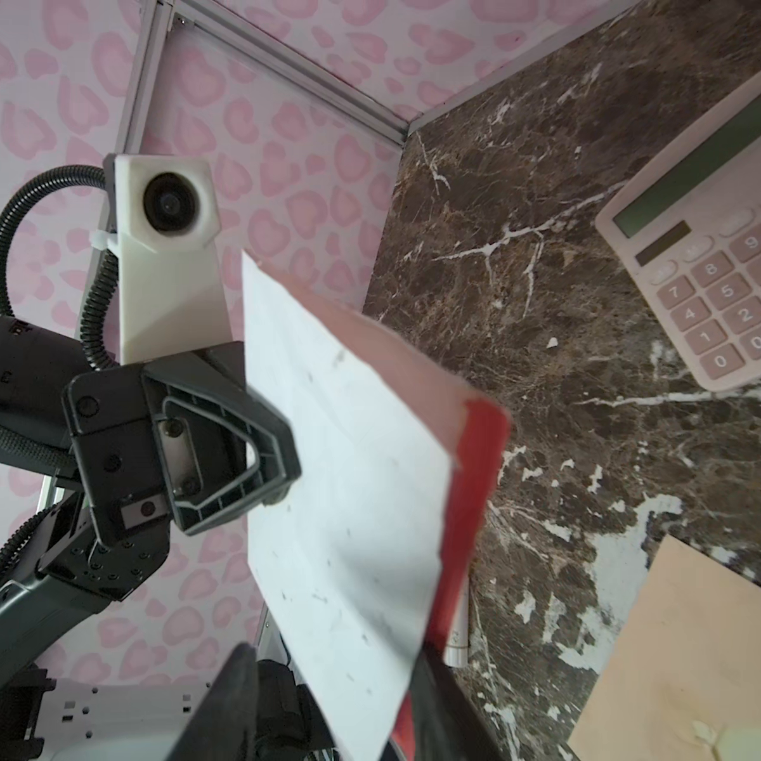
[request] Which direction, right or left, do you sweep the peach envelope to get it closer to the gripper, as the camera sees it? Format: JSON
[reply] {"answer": "left"}
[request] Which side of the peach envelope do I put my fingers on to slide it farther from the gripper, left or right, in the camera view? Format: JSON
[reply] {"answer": "left"}
